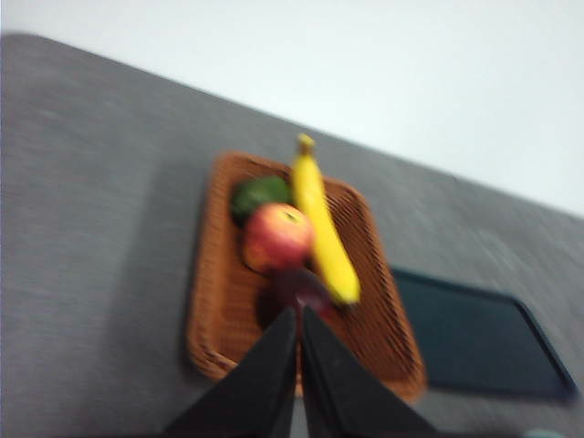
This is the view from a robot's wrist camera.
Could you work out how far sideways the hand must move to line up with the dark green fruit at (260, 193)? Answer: left 4.2 cm
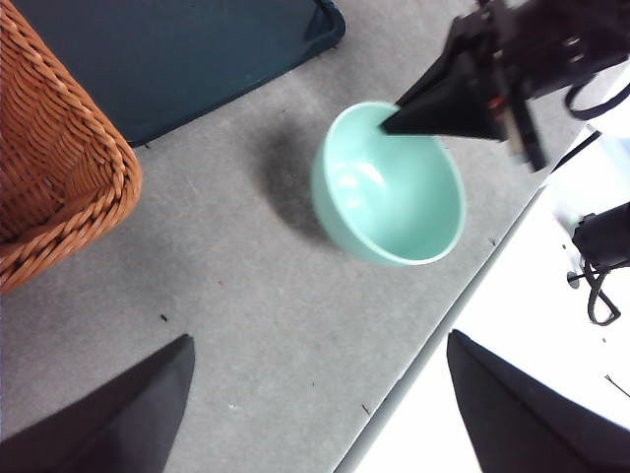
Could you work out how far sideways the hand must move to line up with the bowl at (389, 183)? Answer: right 5.4 cm
